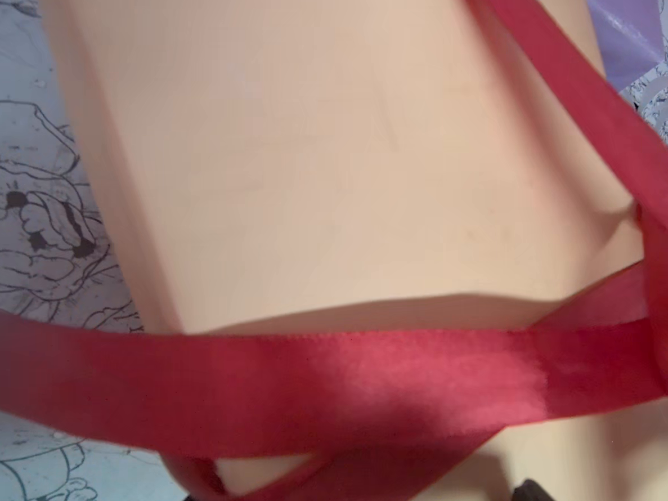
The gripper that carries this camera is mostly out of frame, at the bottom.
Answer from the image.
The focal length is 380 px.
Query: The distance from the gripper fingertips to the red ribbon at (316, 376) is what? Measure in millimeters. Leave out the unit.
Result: 45
